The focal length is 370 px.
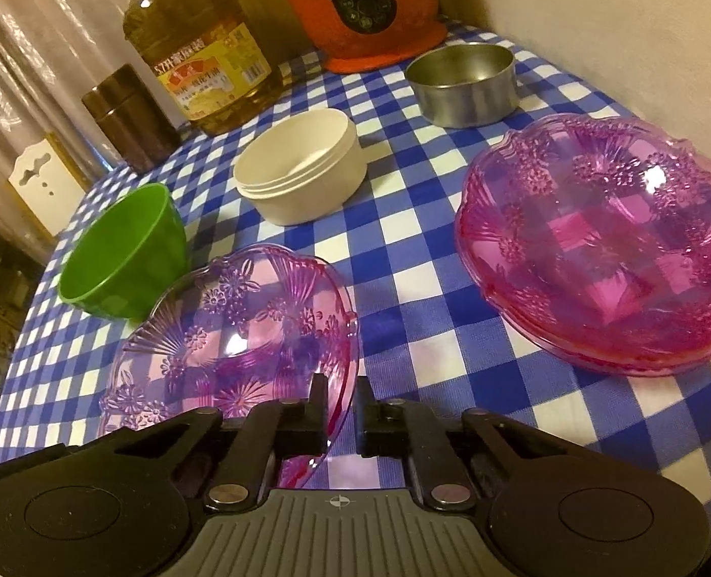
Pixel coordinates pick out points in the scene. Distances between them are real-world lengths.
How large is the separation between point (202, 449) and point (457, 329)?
0.536ft

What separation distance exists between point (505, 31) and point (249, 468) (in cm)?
59.1

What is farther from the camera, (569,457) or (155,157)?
(155,157)

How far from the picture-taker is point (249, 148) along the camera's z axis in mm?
341

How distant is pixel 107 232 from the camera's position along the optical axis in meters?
0.35

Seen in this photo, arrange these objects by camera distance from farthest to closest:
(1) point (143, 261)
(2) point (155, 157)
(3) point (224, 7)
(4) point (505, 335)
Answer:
(2) point (155, 157) → (3) point (224, 7) → (1) point (143, 261) → (4) point (505, 335)

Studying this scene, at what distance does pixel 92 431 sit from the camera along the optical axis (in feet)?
0.86

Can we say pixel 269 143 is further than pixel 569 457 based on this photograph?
Yes

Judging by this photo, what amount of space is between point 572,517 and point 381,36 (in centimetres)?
53.7

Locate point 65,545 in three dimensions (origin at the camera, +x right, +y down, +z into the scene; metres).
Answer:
(-0.042, 0.038, 0.033)

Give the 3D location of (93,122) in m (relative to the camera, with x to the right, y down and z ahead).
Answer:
(-1.166, -0.757, 1.283)

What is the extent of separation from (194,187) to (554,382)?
46.3 centimetres

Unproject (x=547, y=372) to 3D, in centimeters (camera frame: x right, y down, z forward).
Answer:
(9.9, 4.3, 17.4)

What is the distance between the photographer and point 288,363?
0.624 feet

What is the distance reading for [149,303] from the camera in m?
0.30

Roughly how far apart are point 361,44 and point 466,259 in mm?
420

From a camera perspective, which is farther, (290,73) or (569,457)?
(290,73)

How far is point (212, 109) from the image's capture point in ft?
1.61

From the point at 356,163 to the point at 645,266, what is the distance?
0.23 meters

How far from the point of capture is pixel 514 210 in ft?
0.71

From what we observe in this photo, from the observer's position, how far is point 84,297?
9.99 inches

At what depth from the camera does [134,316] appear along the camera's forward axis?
1.006 feet

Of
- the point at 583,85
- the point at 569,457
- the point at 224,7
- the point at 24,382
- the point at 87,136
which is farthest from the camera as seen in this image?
the point at 87,136
